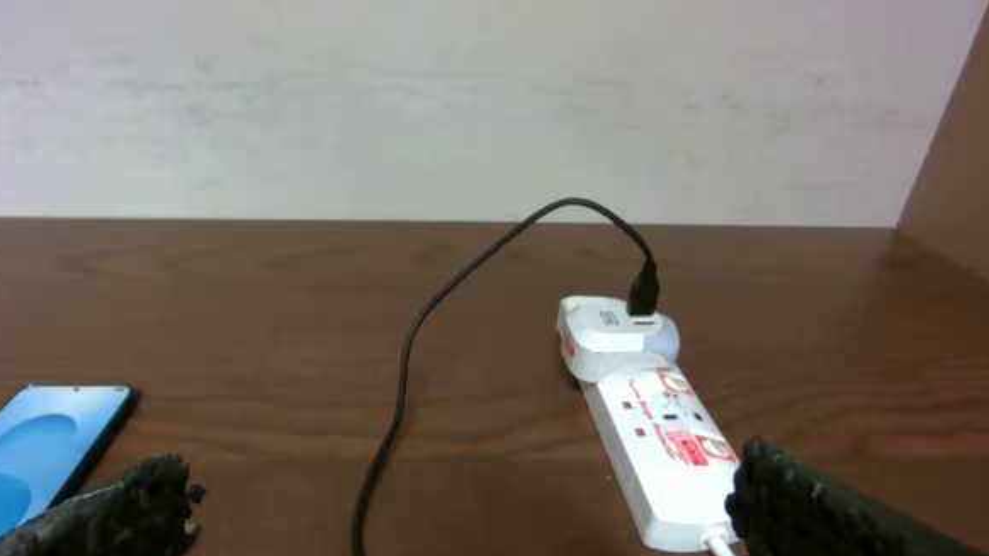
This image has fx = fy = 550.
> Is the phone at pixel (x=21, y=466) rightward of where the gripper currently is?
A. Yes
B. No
B.
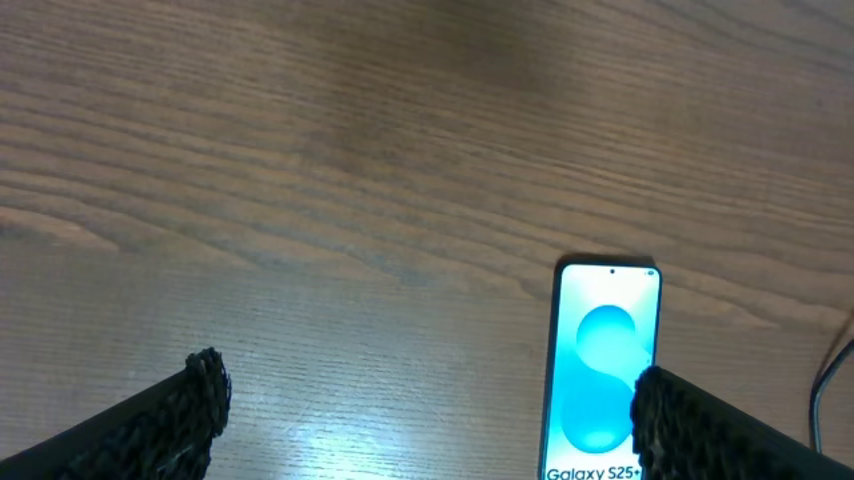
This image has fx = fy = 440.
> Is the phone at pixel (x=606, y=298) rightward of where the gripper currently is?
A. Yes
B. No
A.
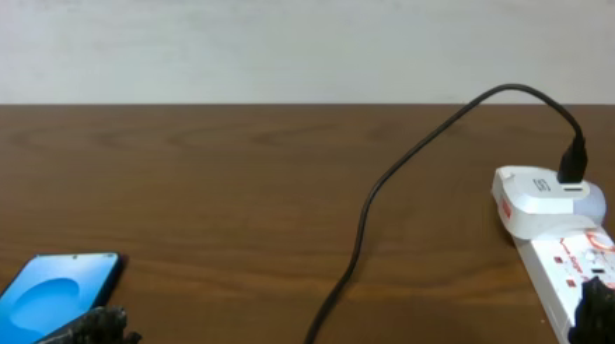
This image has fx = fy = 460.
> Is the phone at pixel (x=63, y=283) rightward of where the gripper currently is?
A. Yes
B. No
B.
